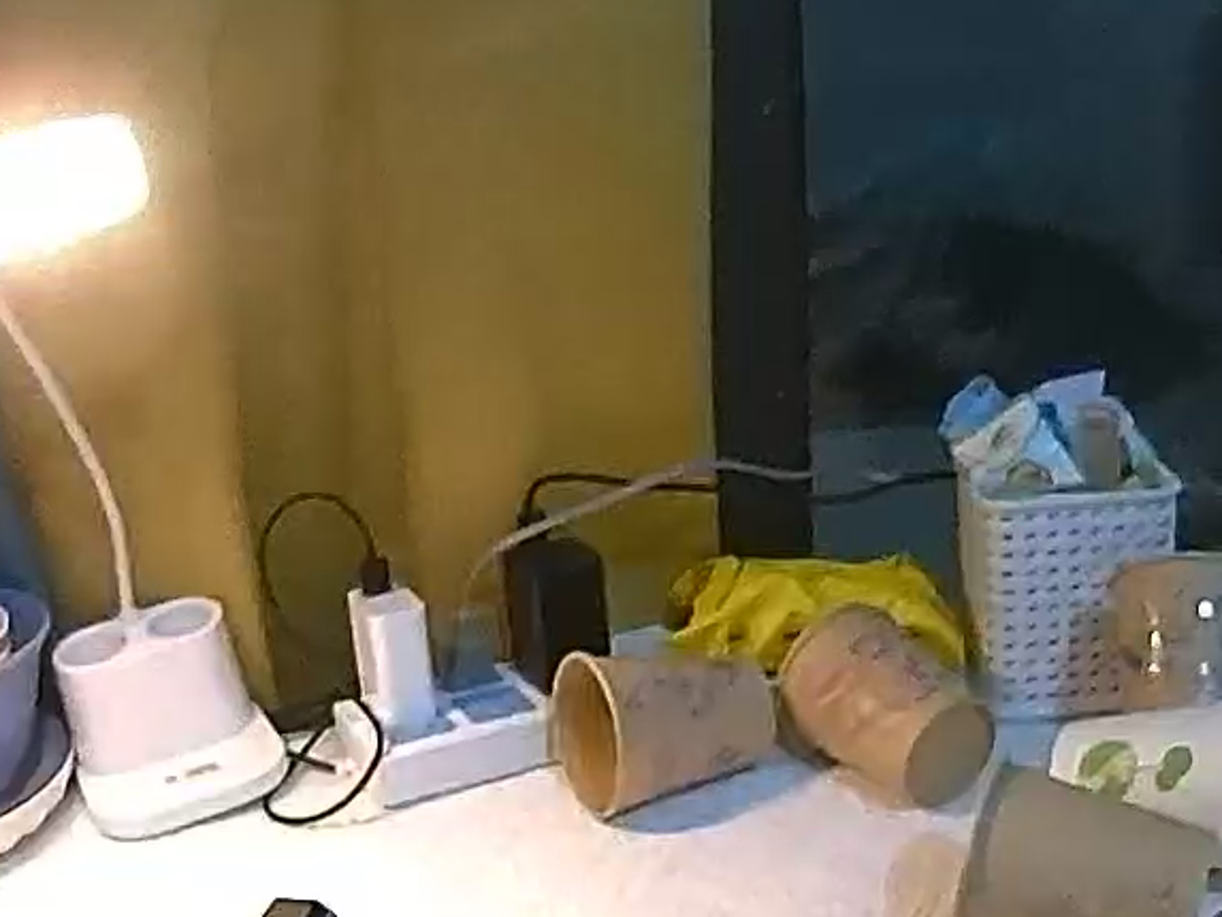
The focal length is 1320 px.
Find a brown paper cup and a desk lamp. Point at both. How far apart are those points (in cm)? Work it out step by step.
Brown paper cup: at (871, 696), depth ≈ 56.6 cm
Desk lamp: at (171, 745), depth ≈ 58.5 cm
Gap in the image plane ≈ 33.5 cm
Depth gap = 58.5 - 56.6 = 1.9 cm
Total distance = sqrt(gap in the image plane^2 + depth gap^2) = sqrt(33.5^2 + 1.9^2) = 33.6 cm
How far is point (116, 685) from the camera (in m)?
0.564
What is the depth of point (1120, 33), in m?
0.843
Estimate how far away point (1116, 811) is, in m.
0.439
